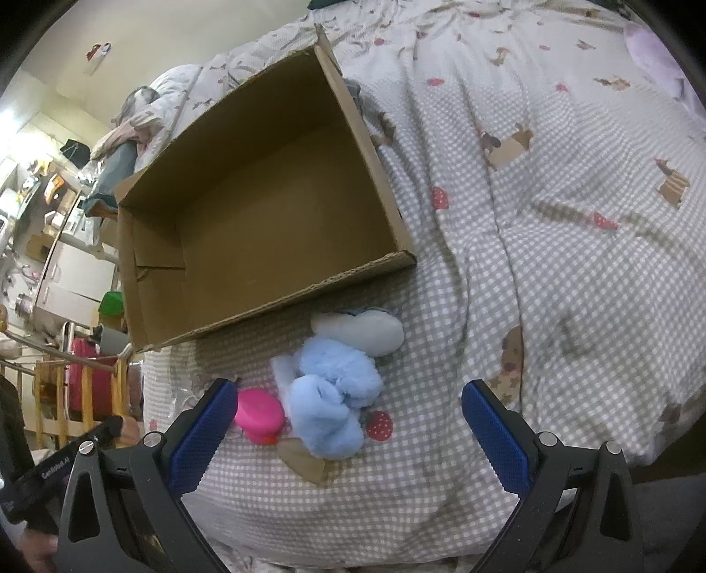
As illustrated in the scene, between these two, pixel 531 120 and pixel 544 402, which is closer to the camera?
pixel 544 402

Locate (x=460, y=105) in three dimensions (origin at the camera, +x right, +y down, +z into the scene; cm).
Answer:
(11.9, -22.0, 22.0)

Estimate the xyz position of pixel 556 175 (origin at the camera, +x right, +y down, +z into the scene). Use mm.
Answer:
(180, -114, 166)

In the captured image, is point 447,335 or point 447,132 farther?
point 447,132

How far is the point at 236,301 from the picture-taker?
0.919 feet

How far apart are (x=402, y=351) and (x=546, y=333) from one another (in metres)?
0.102

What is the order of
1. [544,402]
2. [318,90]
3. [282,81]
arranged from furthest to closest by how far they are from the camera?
[318,90]
[282,81]
[544,402]

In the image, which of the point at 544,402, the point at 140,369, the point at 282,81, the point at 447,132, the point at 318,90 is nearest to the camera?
the point at 544,402

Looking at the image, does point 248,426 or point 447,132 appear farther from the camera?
point 447,132

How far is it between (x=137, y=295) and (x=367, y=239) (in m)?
0.258

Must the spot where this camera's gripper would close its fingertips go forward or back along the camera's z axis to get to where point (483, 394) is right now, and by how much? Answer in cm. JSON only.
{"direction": "back", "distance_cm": 3.7}

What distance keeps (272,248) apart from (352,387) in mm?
172

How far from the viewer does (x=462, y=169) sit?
21.4cm

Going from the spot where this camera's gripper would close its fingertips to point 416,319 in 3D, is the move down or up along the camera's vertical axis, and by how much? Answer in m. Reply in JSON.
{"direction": "up", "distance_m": 0.027}

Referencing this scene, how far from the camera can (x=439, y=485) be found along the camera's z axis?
0.139 metres

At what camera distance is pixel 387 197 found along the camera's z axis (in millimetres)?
137

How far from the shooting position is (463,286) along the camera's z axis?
0.168 metres

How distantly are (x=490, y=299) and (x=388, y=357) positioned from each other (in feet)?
0.269

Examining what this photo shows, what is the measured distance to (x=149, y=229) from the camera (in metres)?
0.266

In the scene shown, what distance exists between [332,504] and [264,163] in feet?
1.120

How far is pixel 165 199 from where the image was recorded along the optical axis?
26.2 cm

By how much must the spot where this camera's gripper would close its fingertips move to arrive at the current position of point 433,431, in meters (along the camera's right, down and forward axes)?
(0.054, 0.048, 0.033)

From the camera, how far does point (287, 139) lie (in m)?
0.250

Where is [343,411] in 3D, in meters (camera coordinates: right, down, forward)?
(-0.004, 0.063, 0.152)

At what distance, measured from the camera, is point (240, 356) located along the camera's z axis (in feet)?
0.816

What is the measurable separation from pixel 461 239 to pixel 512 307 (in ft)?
0.224

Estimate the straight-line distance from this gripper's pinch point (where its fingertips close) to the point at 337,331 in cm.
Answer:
4.5
